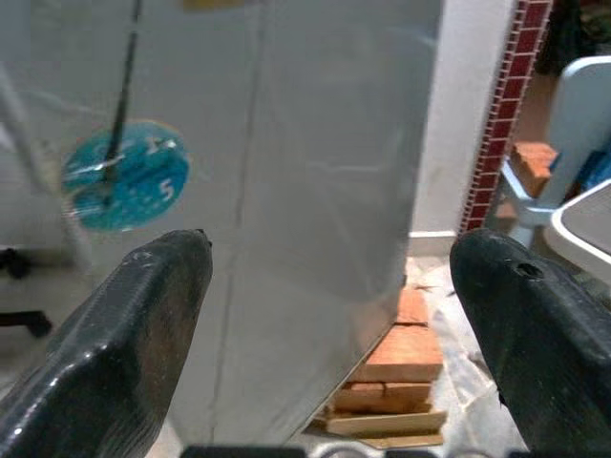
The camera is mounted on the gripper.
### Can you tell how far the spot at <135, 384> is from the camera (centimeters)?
6.2 centimeters

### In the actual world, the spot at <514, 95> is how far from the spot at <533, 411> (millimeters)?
1031 millimeters

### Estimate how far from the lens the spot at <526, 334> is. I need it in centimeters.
7.1 centimeters

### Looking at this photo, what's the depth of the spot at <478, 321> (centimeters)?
8.9 centimeters

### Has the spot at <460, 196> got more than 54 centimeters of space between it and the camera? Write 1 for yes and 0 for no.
1

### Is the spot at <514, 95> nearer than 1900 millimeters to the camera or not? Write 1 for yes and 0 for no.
1

